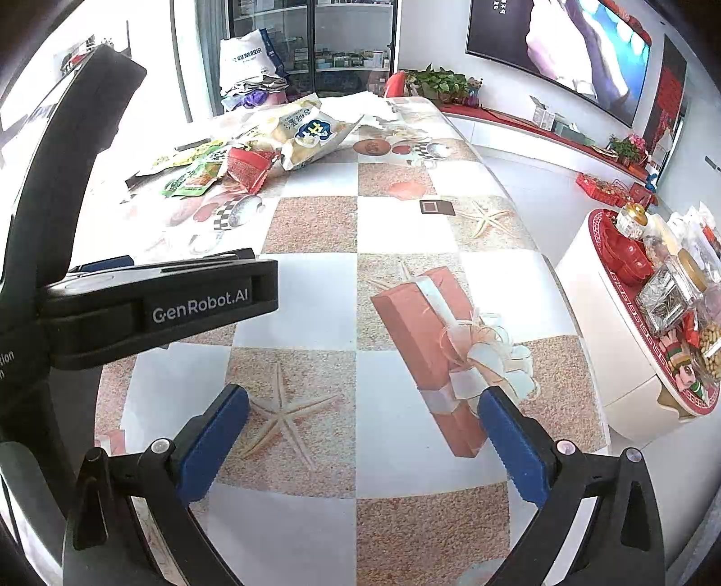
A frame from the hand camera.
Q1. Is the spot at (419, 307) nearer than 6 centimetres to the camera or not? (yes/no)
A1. No.

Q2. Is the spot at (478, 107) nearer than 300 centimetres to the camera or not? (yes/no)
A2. Yes.

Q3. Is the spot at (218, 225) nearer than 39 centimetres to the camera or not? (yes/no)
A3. Yes.

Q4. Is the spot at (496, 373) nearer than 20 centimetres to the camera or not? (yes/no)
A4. Yes.

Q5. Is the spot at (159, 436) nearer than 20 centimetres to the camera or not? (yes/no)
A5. Yes.

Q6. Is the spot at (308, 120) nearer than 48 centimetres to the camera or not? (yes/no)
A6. Yes.

